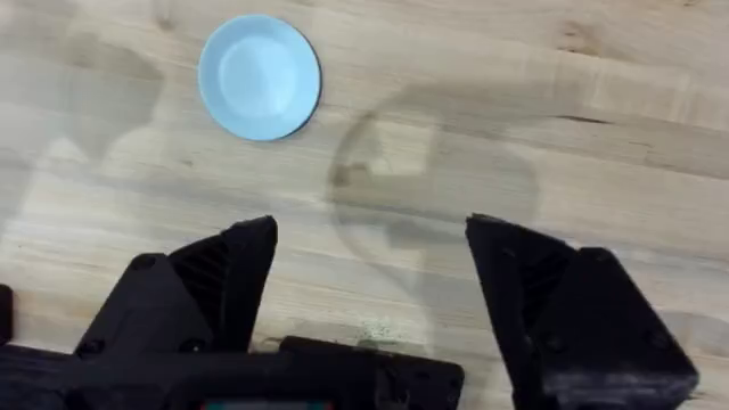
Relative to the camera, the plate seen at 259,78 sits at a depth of 16 inches.
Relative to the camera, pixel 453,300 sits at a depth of 17 inches.
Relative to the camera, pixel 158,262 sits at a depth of 6 inches.
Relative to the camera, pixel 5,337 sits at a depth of 18 inches.
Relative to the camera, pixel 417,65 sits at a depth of 15 inches.
